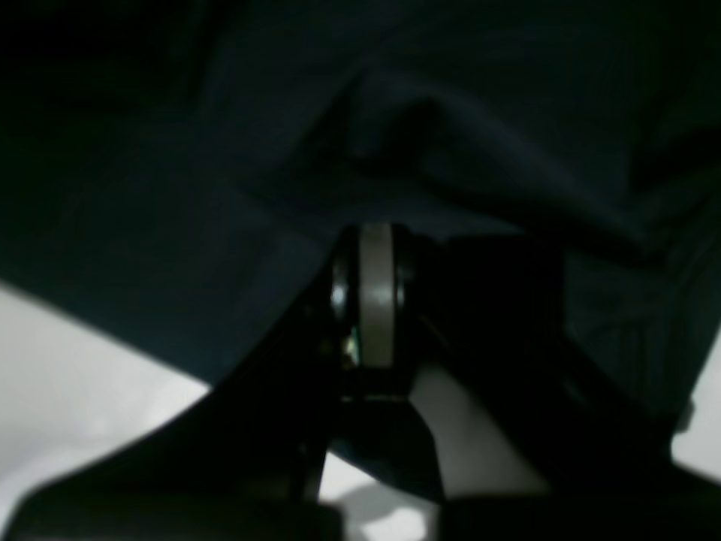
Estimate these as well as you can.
The z-distance from the camera to the spot at pixel (x=3, y=482) is 218 mm.
The spot at pixel (x=18, y=385) is at a depth of 204 mm.
From where the picture was taken, the spot at pixel (x=97, y=356) is about 193 mm away.
Seen from the camera, the spot at pixel (x=36, y=321) lies at a depth of 194 mm.
The camera sees the spot at pixel (x=55, y=412) at a depth of 204 mm.
